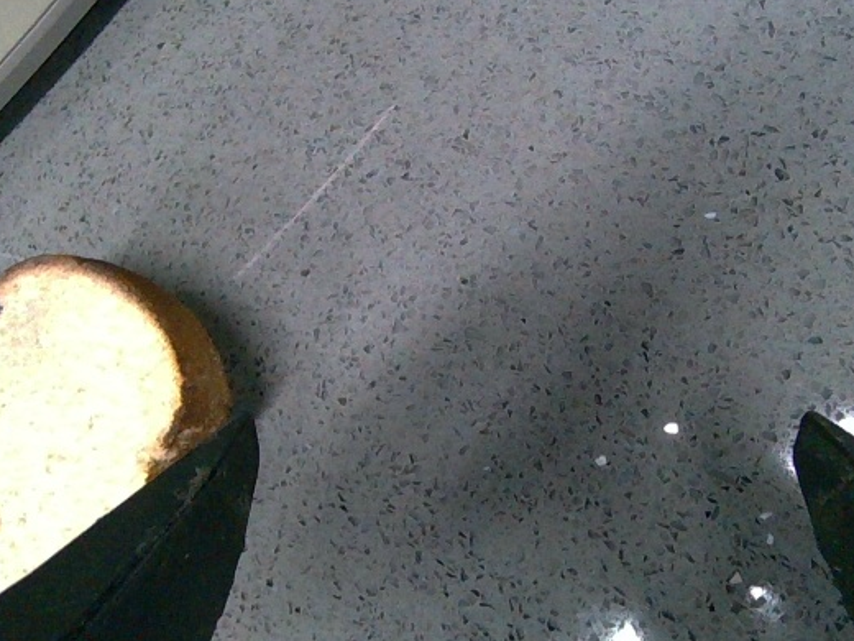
What's the fingertip-to-target distance if the target is the bread?
a: 0.07 m
b: 0.14 m
c: 0.02 m
d: 0.04 m
b
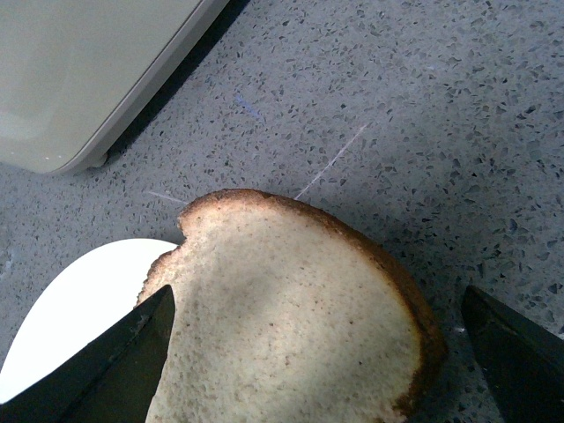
What's the fingertip-to-target distance if the target is the bread?
a: 0.07 m
b: 0.01 m
c: 0.03 m
d: 0.02 m
b
